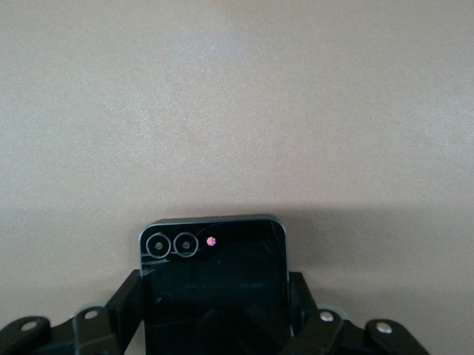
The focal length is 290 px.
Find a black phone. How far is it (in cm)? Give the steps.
Location: (215, 273)
Edge pixels: (143, 290), (287, 284)
Apparent size = √((287 − 143)² + (290 − 284)²) = 144 px
Real size ≈ 7.0 cm
Distance = focal length × real size / apparent size = 290 × 7.0 / 144 = 14.1 cm
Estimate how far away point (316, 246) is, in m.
0.153
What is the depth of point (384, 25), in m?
0.153
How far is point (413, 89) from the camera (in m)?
0.153
